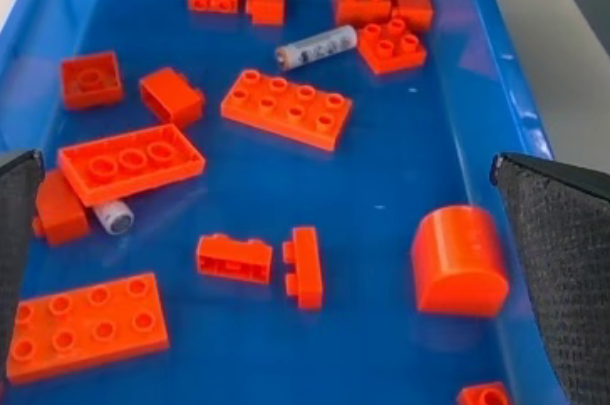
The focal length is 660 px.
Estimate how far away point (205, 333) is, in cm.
25.3
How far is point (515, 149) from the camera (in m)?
0.25
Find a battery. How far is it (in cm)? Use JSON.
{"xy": [336, 41], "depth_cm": 35.7}
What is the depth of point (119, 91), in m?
0.34
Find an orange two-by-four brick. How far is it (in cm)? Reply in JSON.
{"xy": [104, 322], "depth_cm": 24.7}
